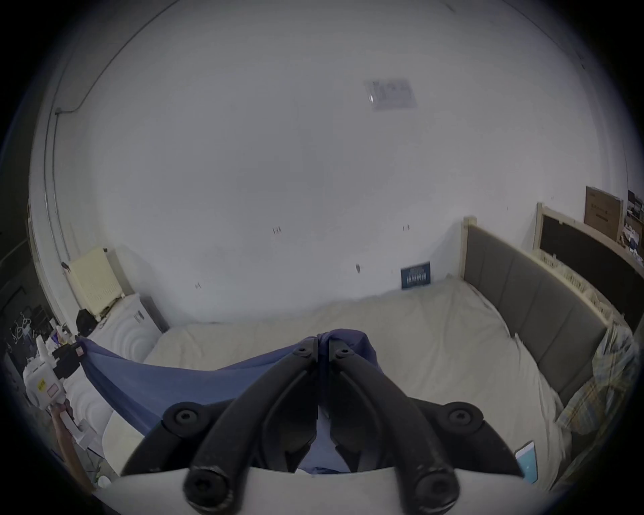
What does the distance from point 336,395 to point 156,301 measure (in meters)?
1.756

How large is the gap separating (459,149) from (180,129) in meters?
1.436

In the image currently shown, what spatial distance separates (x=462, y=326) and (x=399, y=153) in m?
0.780

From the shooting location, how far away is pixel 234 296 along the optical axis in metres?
1.056

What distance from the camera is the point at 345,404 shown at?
0.069 metres

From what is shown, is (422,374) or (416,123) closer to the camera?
(422,374)

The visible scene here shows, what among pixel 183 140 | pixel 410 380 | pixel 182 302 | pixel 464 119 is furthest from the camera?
pixel 182 302

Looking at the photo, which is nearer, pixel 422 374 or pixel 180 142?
pixel 422 374

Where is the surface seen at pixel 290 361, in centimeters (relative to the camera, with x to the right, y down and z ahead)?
(-1.5, 4.9, 8.2)

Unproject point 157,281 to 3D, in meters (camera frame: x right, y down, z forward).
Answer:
(-1.221, 0.178, 1.066)

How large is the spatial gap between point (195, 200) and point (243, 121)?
0.471 metres

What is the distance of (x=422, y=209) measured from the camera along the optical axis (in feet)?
2.702

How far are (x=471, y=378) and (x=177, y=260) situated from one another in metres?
1.546

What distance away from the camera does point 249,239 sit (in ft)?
2.999

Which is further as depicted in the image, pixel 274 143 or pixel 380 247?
pixel 380 247

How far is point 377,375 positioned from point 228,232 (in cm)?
98.9

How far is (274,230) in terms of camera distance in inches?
35.13

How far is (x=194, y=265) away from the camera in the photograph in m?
0.988

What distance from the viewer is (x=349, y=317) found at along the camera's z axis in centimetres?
88.8

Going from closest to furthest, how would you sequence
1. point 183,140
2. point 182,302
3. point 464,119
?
point 464,119 → point 183,140 → point 182,302

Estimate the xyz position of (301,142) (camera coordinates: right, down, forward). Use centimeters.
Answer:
(-9.0, -49.9, 72.8)

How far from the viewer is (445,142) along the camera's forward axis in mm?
677

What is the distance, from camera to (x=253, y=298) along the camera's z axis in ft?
3.451
